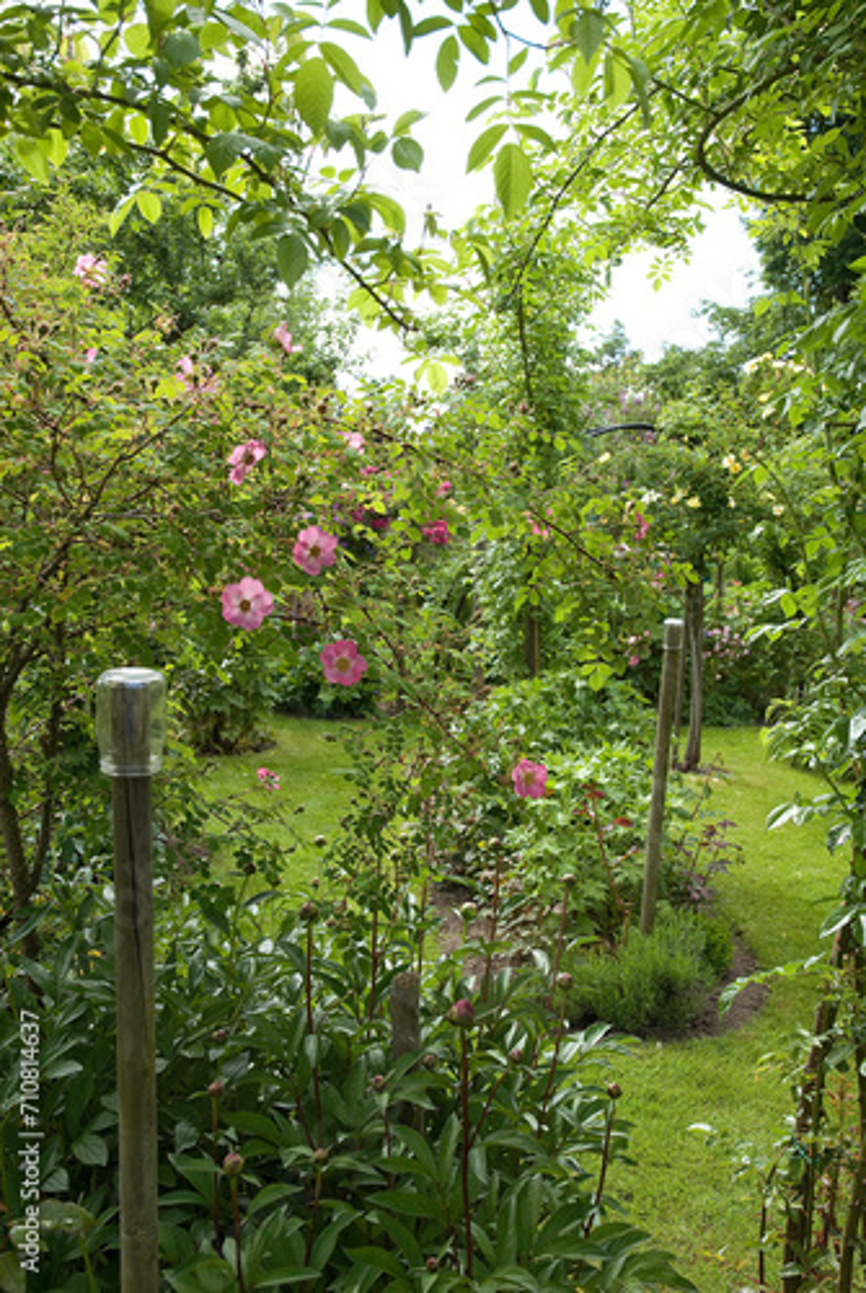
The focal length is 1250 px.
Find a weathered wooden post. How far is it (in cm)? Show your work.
Location: (660, 771)
Edge pixels: (644, 932), (673, 621)
Size in pixels = √((673 − 644)² + (932 − 621)²) = 312 px
Real size ≈ 93.9 cm
Depth = focal length × real size / size in pixels = 1250 × 93.9 / 312 = 376.2 cm
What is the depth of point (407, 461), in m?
2.385
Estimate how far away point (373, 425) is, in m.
2.354
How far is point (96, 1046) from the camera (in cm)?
215.3
